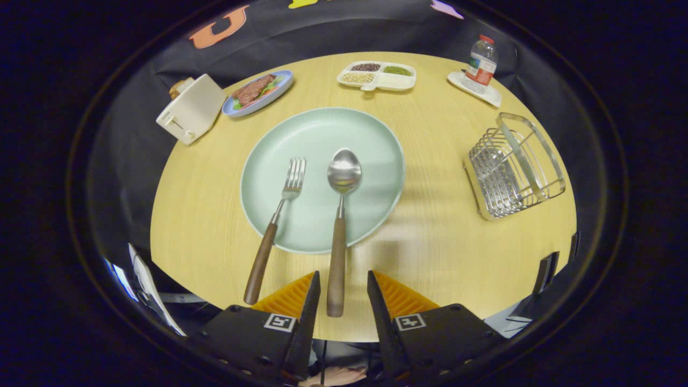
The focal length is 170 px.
What distance separates the spot at [441, 271] from the camera? Answer in a sentence.
From where the picture was taken, the spot at [441, 271] is about 15.4 centimetres away.
Give me the range from the camera to the fork near [274, 226]. Answer in a sentence.
Along the camera's viewing axis, the fork near [274, 226] is 15.7 centimetres out.
Checking: how far is the spoon near [339, 215] from my camera right now? Answer in a sentence.
The camera is separated from the spoon near [339, 215] by 17.1 centimetres.
Quick one: depth of the pale green plate near [371, 140]? Answer in a sentence.
From where the picture was taken, the pale green plate near [371, 140] is about 21.1 centimetres away.
Tell me the distance between the camera and the spot at [232, 289]. Answer in a sentence.
The spot at [232, 289] lies at roughly 16.5 centimetres from the camera.
For this image, determine the depth of the spot at [439, 118]. Answer in a sentence.
The spot at [439, 118] appears at a camera distance of 22.6 centimetres.
